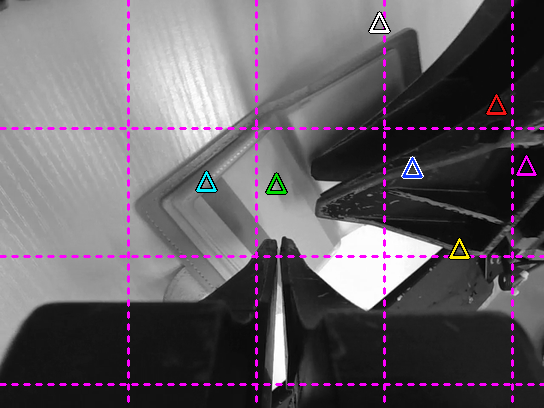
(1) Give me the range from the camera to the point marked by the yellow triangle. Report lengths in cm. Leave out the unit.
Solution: 15.3
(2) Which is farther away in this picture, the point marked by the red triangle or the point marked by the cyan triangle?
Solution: point marked by the cyan triangle
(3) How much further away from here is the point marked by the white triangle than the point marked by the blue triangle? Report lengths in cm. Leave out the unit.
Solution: 6.3
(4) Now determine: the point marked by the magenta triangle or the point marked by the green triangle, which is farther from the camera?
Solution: point marked by the green triangle
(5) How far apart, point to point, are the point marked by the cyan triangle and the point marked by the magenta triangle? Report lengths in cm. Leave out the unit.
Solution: 12.9
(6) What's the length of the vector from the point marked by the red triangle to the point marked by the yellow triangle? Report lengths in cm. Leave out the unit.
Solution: 6.8
